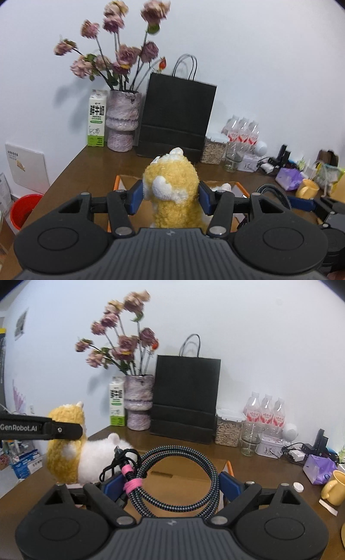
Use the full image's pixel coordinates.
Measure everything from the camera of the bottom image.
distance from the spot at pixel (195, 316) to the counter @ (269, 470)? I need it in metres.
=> Roughly 0.683 metres
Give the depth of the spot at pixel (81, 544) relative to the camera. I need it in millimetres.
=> Roughly 37 millimetres
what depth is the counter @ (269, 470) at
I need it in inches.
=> Roughly 18.3 inches
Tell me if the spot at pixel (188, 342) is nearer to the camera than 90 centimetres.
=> Yes
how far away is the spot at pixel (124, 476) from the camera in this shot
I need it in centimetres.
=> Roughly 12.8 centimetres
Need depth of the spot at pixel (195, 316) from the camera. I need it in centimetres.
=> Roughly 55.2 centimetres
